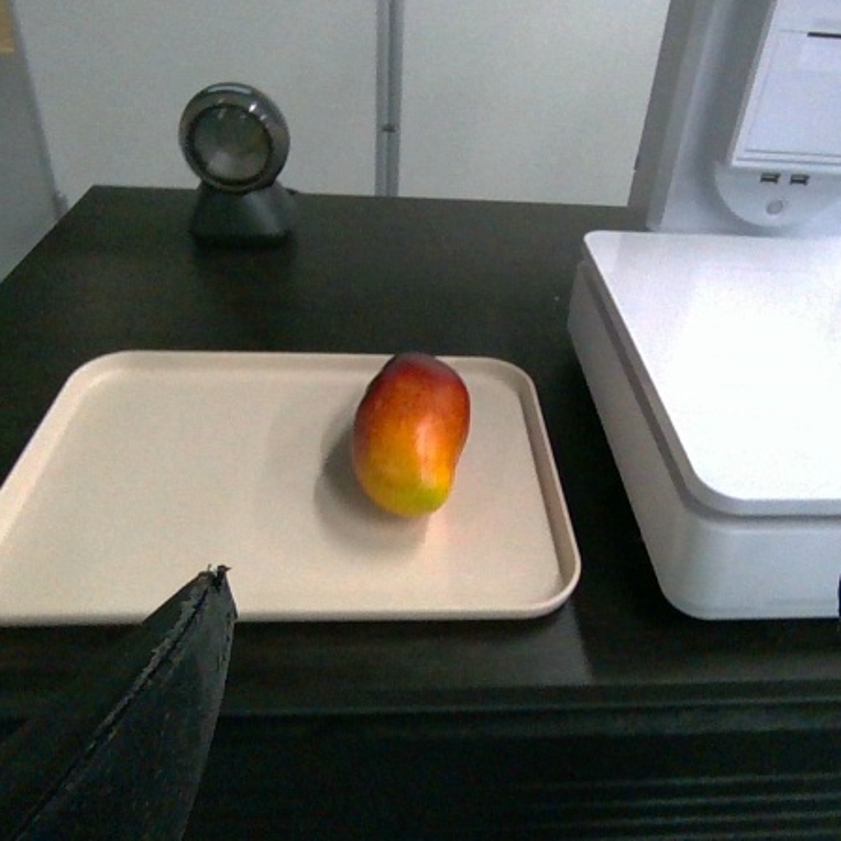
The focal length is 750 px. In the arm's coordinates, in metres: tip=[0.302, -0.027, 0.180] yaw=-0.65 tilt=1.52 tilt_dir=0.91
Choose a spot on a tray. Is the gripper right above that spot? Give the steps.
Tray: pixel (147, 486)
Spot straight below the gripper: below the image
Offset right in the image: about -0.168 m
Offset up in the image: about 0.257 m
Image right, in the arm's axes = (cos(yaw), sin(yaw)) = (cos(-0.65), sin(-0.65)) = (0.796, -0.605)
Image up, in the arm's axes = (-sin(yaw), cos(yaw)) = (0.605, 0.796)
Move = offset right * image right + offset up * image up = -0.168 * (0.796, -0.605) + 0.257 * (0.605, 0.796) = (0.022, 0.306) m
New position = tip + move = (0.302, -0.027) + (0.022, 0.306) = (0.324, 0.279) m
Length of the move = sqrt(0.022^2 + 0.306^2) = 0.307 m
Lined up (within 0.02 m)? 0.307 >= 0.02, so no
